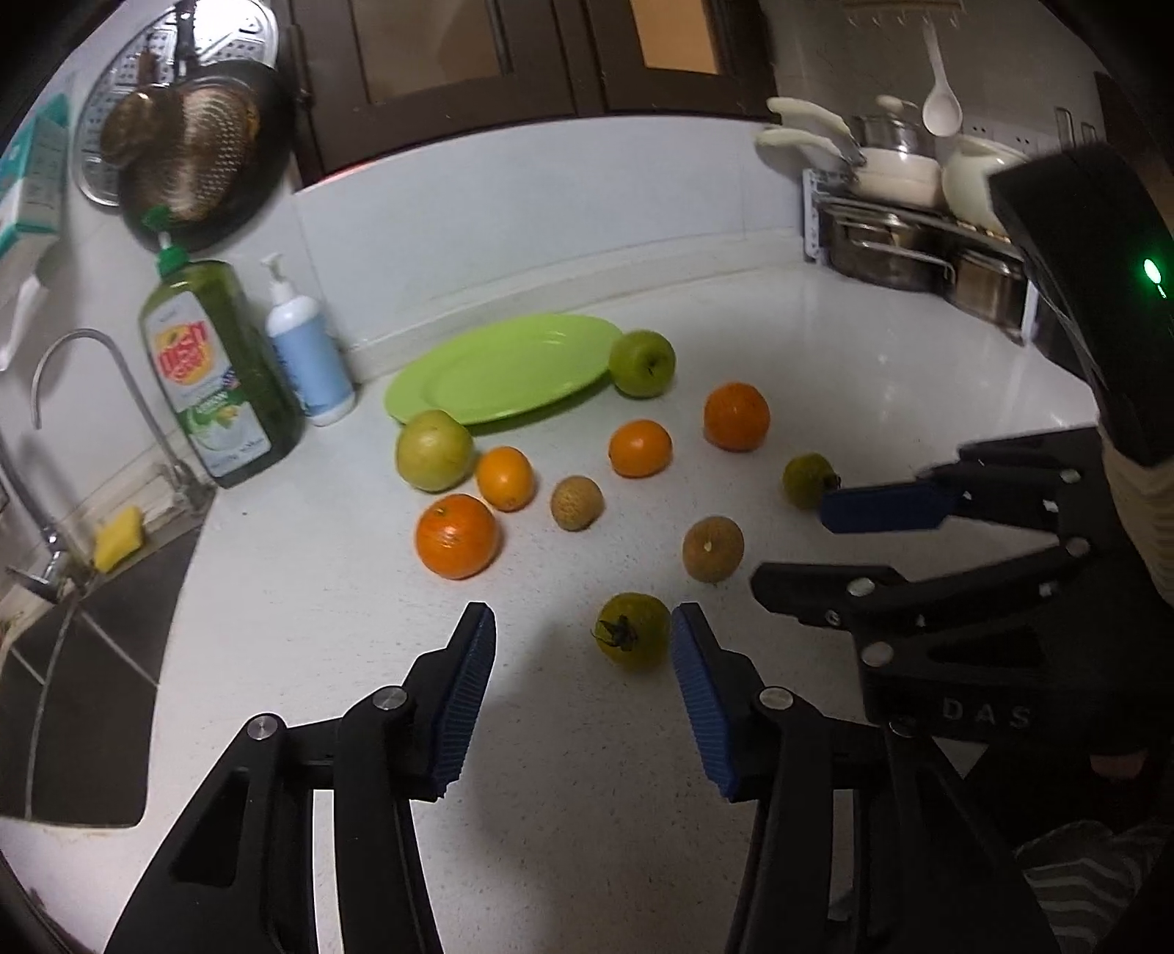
- Suppose a depth sensor read the green apple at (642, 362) as exactly as far away as the green fruit at (808, 475), and the reading for the green fruit at (808, 475) was accurate. Was the reading for the green apple too low or too high?
- Too low.
- To stretch a string straight from the camera to one object, which needs the shorter string, the green fruit at (808, 475) or the green apple?
- The green fruit.
